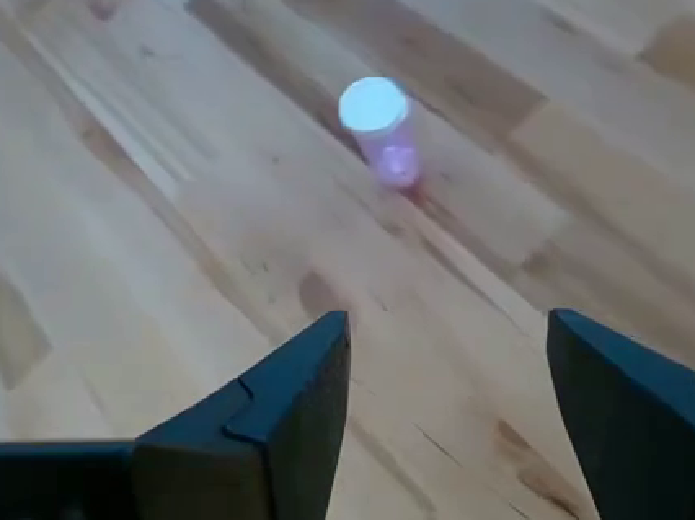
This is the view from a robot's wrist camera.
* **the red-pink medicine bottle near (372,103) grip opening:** 2.4 cm
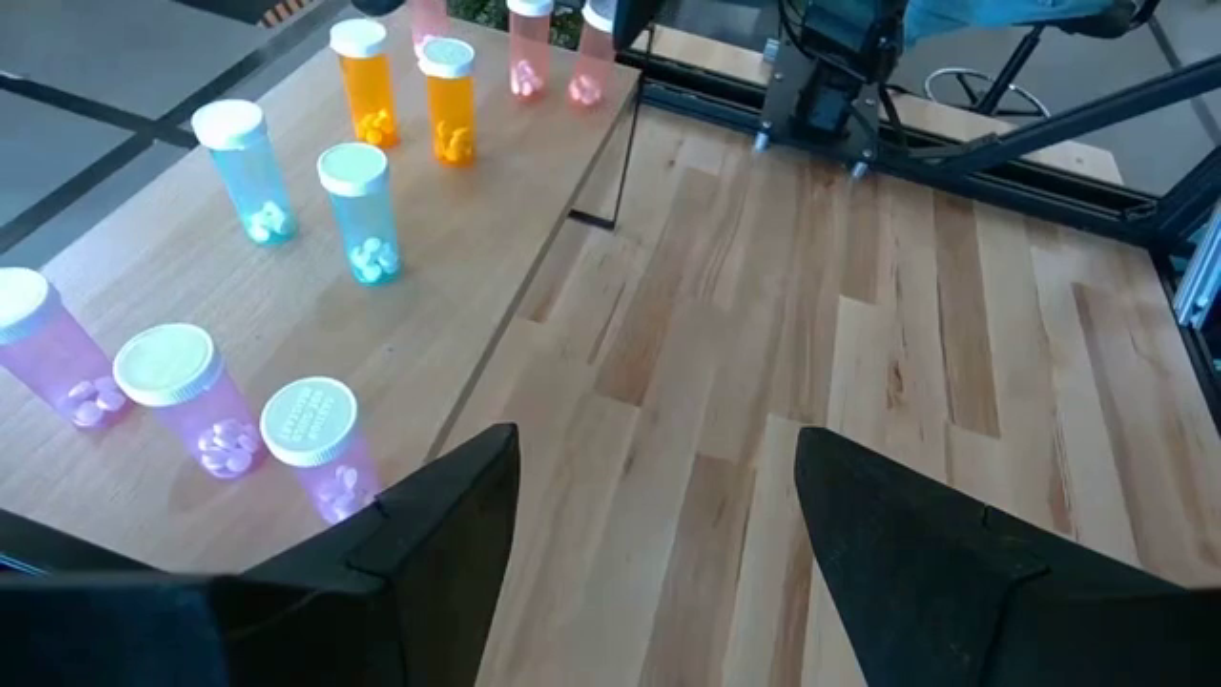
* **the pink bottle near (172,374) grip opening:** 2.4 cm
